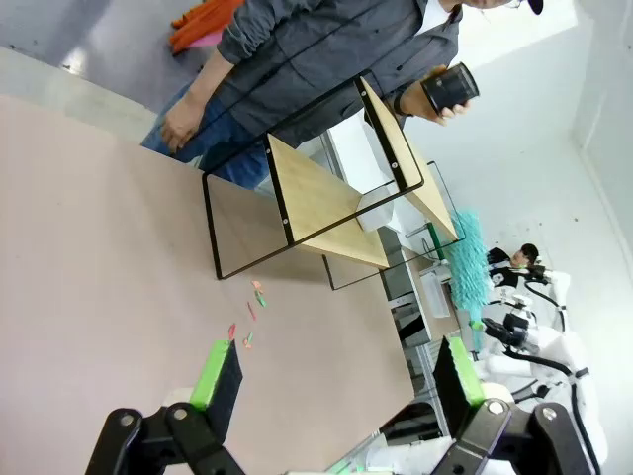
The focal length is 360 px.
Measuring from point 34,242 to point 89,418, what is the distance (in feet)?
0.71

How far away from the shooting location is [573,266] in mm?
3198

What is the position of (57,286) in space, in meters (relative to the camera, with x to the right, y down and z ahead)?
(-0.318, 0.037, 0.344)

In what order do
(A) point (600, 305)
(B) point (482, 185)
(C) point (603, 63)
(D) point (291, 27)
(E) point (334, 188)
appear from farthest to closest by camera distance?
(B) point (482, 185)
(A) point (600, 305)
(C) point (603, 63)
(E) point (334, 188)
(D) point (291, 27)

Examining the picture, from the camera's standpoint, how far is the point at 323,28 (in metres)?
0.58

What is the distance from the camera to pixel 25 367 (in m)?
0.27

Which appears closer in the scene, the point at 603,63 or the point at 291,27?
the point at 291,27

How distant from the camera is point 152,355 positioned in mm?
427

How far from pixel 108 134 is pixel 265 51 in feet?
1.12

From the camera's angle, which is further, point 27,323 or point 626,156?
point 626,156

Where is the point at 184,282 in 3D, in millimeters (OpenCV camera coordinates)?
(-219, 42, 532)

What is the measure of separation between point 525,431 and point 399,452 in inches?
43.70

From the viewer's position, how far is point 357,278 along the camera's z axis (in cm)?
113.1

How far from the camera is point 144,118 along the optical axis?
168.5 cm

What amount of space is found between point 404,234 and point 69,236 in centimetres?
213.0

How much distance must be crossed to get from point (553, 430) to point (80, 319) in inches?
17.88

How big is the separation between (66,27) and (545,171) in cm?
462.1

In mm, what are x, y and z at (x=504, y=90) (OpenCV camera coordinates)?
(1598, -1458, 2642)

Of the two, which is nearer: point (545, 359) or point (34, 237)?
point (34, 237)

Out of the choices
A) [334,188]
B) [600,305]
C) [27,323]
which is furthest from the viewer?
[600,305]

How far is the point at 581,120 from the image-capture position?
304.7cm

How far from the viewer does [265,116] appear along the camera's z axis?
0.74 m

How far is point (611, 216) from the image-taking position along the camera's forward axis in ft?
9.77
